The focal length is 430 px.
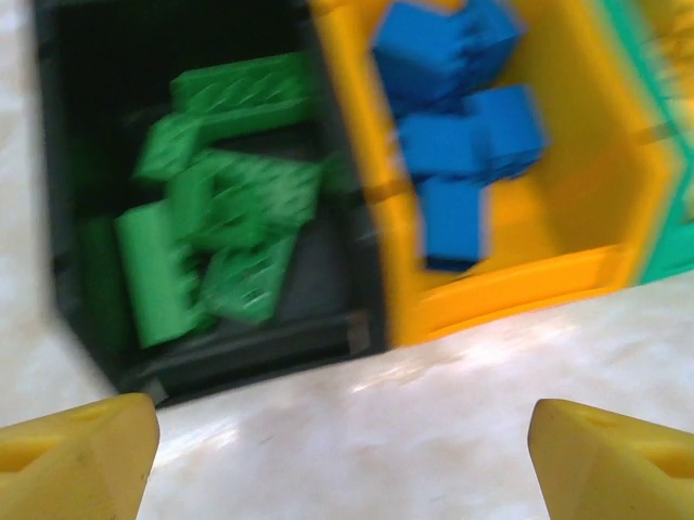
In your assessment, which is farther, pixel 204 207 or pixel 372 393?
pixel 372 393

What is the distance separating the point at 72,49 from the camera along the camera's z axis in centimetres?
18.2

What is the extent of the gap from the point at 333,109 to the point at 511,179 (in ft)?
0.417

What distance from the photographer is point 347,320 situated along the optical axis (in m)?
0.181

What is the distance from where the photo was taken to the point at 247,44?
0.731 ft

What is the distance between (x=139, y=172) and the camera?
210mm

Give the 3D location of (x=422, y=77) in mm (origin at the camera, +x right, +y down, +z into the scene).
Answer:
(41, -93, 212)

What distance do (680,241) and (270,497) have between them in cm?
22.9

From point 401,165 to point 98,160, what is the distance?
0.461ft

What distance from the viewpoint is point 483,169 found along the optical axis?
0.222 metres

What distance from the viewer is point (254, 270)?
0.675ft

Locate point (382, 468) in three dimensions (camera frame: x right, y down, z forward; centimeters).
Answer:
(2.1, 10.1, 20.8)

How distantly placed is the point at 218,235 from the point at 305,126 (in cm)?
9.7

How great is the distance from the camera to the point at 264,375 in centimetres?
18.5

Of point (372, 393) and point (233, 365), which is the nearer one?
point (233, 365)

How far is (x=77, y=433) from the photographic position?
2.83 inches

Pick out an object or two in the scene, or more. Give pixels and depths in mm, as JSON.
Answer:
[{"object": "yellow-orange bin", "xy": [521, 287], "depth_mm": 193}, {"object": "black bin", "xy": [87, 347], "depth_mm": 154}]
